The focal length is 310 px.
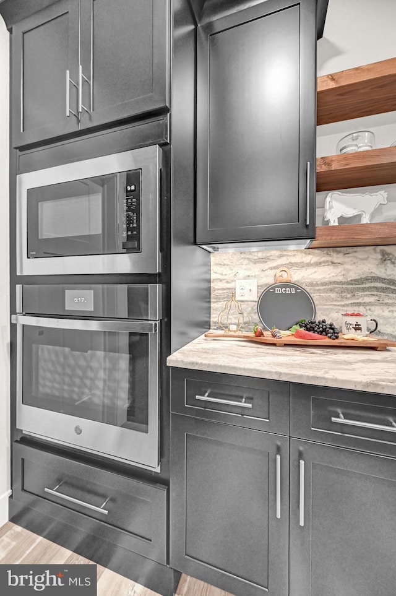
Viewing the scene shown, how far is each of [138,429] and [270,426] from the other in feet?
1.75

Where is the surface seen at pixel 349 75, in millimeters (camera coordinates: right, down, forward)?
(624, -914, 1254)

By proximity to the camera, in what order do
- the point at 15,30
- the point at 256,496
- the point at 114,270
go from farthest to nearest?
the point at 15,30, the point at 114,270, the point at 256,496

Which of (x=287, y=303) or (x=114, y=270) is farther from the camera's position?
(x=287, y=303)

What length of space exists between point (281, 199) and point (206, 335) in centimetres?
73

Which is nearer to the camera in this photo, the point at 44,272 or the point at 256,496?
the point at 256,496

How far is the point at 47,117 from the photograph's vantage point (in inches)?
56.5

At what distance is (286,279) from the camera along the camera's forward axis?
5.32ft

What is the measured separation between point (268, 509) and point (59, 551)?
106cm

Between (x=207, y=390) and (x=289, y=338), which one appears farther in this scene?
(x=289, y=338)

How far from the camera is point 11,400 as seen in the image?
158 centimetres

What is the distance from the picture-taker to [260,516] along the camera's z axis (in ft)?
3.44

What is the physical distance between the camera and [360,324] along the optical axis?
1420 mm

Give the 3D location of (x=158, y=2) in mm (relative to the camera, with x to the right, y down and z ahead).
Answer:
(-156, -1157, 1195)

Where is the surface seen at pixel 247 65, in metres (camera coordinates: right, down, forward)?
(0.22, -1.03, 1.36)

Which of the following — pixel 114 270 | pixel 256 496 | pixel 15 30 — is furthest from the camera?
pixel 15 30

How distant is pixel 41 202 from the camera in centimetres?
146

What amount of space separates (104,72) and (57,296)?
99 cm

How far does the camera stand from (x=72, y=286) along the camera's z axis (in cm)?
137

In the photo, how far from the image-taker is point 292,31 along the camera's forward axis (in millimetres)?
1277

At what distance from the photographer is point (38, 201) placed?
1.46 m

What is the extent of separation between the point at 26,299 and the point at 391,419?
5.13ft

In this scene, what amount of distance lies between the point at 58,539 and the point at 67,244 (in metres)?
1.39
